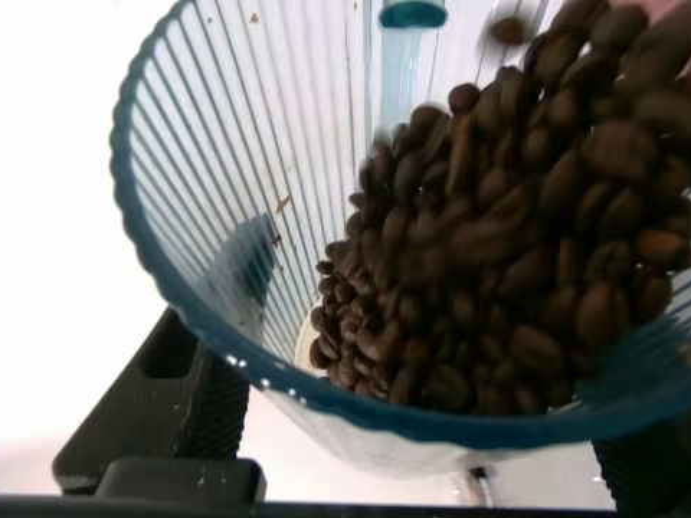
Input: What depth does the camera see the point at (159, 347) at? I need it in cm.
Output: ~8.5 cm
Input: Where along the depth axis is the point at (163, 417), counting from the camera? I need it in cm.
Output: ~7.3 cm
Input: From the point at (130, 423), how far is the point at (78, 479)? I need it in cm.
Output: ~0.9 cm
